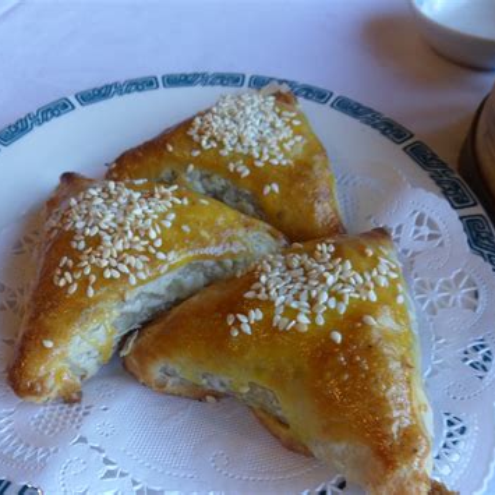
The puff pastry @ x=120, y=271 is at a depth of 28.2 cm.
